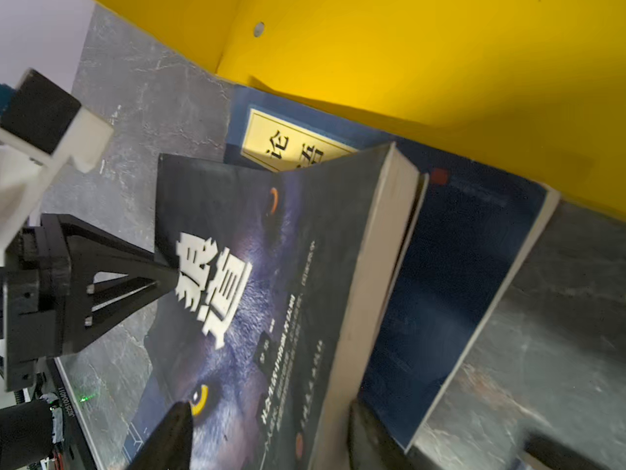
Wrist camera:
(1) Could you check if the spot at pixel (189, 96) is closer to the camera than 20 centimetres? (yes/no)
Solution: No
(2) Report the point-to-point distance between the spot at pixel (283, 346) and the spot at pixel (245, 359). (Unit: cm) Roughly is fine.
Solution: Around 4 centimetres.
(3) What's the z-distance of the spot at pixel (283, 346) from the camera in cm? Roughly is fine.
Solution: It's roughly 13 centimetres from the lens.
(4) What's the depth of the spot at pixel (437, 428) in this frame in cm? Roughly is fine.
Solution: Maybe 16 centimetres.
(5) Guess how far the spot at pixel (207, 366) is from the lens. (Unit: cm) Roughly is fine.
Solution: Estimated at 18 centimetres.
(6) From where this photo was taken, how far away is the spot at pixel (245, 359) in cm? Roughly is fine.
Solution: Approximately 15 centimetres.
